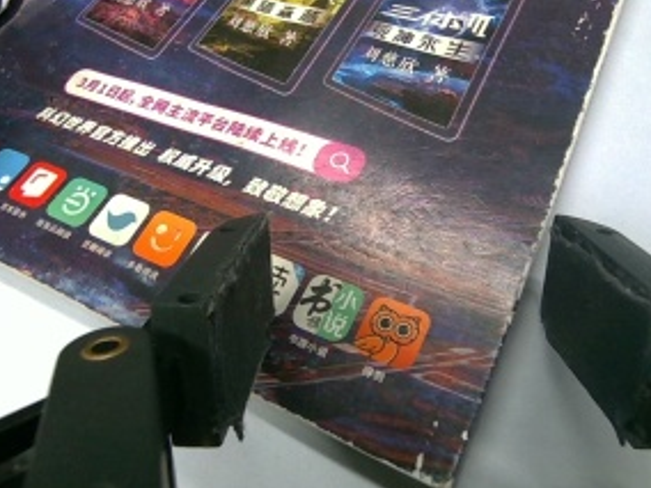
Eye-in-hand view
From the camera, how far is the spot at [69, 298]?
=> About 12.3cm
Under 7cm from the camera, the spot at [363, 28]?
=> No
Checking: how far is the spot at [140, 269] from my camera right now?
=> About 11.6cm
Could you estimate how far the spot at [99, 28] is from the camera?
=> About 16.5cm
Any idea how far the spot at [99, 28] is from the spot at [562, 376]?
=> About 16.8cm
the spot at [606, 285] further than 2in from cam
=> Yes
